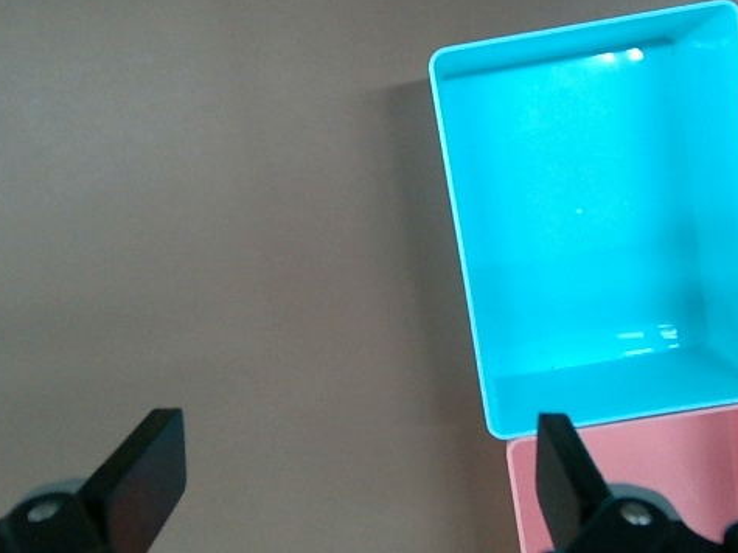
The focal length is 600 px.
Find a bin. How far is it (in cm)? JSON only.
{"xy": [597, 205], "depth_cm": 56.5}
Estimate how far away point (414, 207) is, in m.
0.565
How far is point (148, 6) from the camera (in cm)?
54.9
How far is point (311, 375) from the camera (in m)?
0.583
